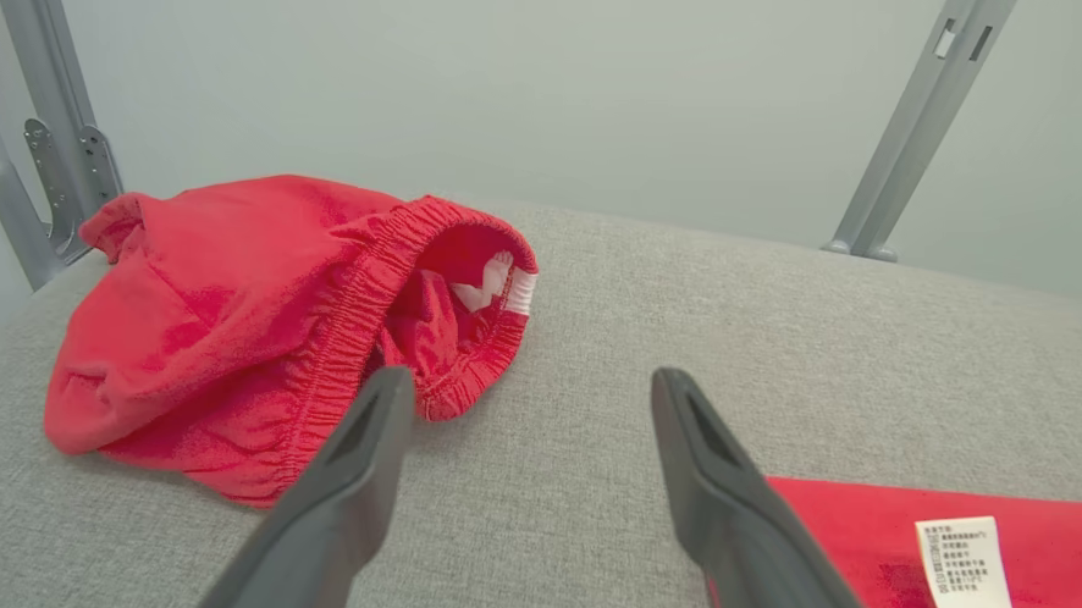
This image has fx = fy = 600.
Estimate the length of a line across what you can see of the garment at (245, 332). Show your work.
Actual span ≈ 17.9 cm
Edges: (83, 300), (493, 381)
Span in pixels = √((493 − 83)² + (381 − 300)²) = 418 px
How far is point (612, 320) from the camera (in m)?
0.325
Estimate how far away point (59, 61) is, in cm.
70.1
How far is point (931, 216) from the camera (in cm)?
73.1
